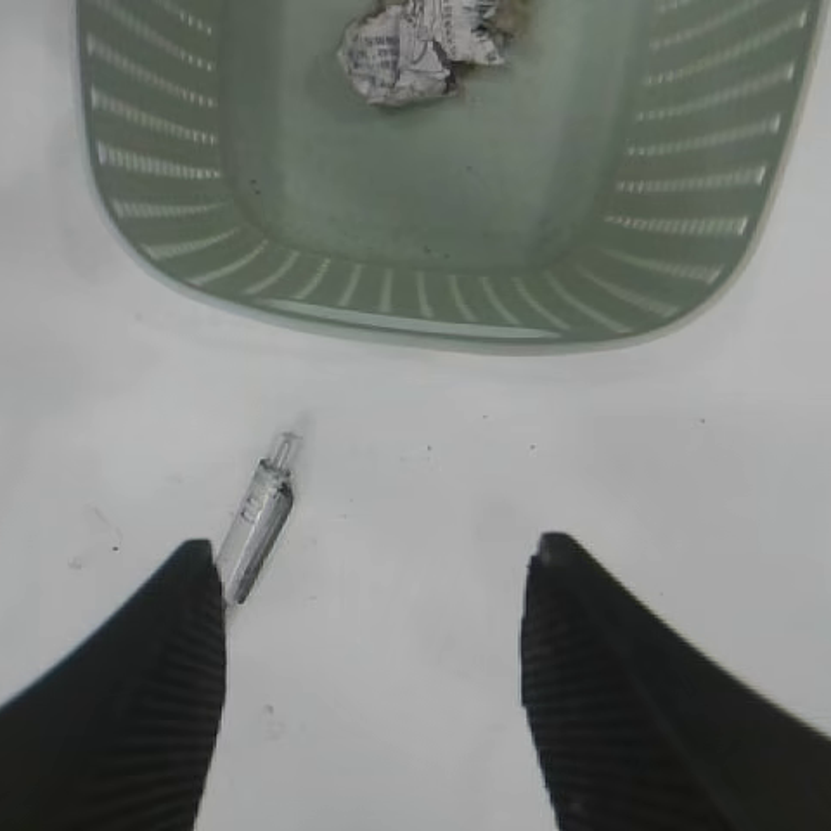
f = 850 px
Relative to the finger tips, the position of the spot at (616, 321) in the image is higher.
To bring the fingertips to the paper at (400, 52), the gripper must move 1.3cm to the right, 5.8cm up and 16.1cm forward.
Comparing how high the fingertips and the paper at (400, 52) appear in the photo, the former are lower.
